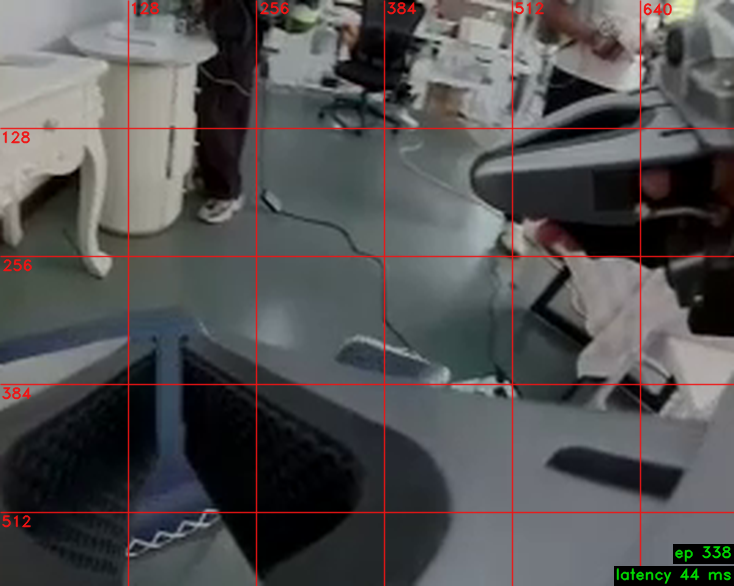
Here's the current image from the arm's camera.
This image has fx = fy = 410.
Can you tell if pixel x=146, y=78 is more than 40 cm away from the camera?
yes

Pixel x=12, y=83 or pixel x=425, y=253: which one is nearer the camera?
pixel x=12, y=83

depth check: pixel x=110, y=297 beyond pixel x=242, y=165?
no

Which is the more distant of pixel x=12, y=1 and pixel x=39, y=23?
pixel x=39, y=23

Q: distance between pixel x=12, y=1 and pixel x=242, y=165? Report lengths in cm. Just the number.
152.7

